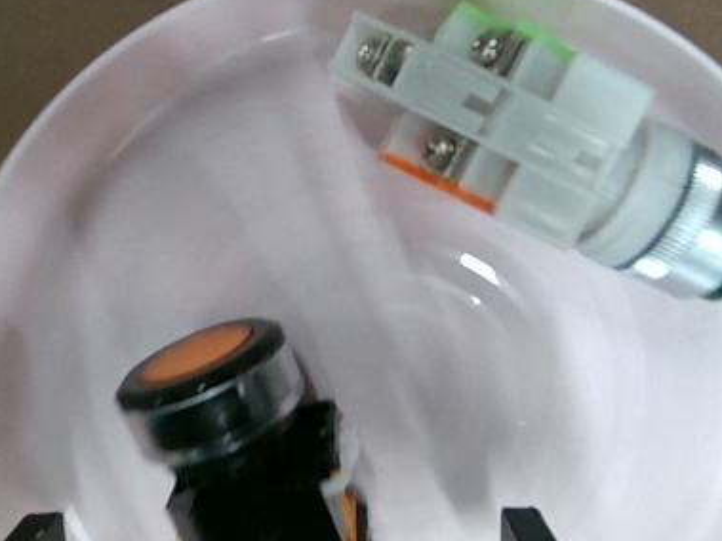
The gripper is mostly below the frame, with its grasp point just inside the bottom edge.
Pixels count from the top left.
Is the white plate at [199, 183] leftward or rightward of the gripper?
left
